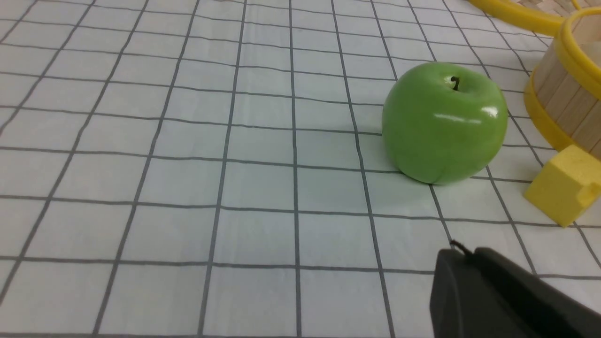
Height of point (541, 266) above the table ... 0.0 centimeters
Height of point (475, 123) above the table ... 6.1 centimeters
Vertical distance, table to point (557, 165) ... 3.4 centimeters
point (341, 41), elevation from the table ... 0.0 centimeters
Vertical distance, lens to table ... 20.3 centimeters
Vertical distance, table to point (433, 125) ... 5.4 centimeters
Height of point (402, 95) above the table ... 5.7 centimeters
